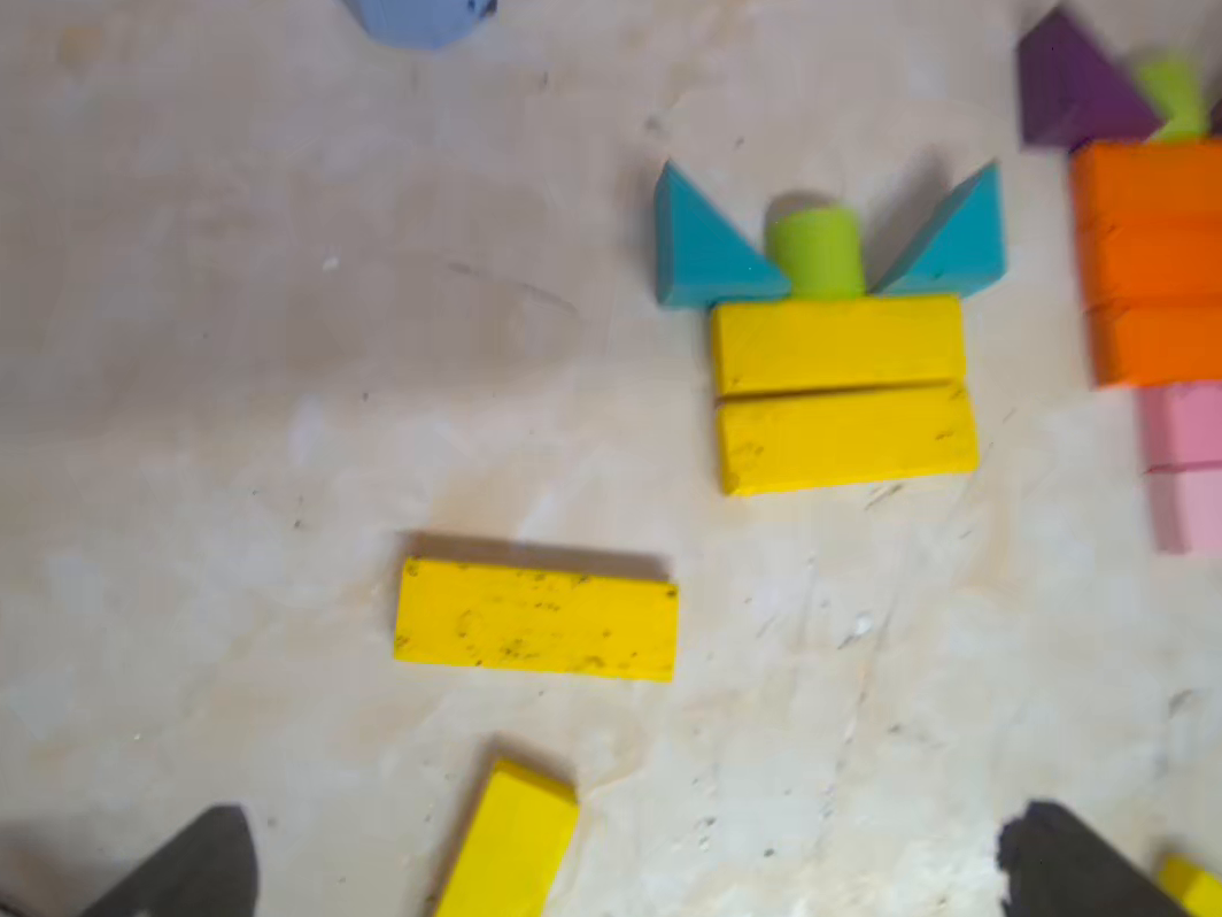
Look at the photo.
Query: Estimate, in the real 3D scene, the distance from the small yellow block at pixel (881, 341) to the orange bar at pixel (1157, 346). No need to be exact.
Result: about 11 cm
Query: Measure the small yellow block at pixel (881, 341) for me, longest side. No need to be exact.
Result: about 9 cm
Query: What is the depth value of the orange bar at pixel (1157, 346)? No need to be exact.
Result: about 29 cm
